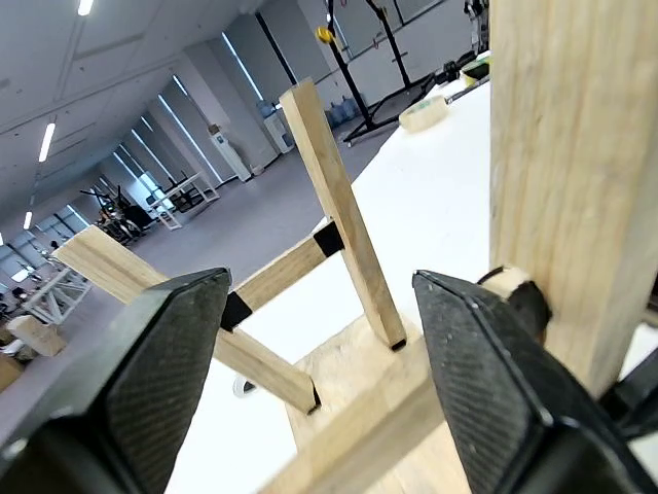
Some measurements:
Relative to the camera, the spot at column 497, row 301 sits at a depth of 6.9 centimeters.
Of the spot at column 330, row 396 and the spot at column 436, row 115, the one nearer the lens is the spot at column 330, row 396.
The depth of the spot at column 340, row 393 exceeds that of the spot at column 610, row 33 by 22.0 centimeters.
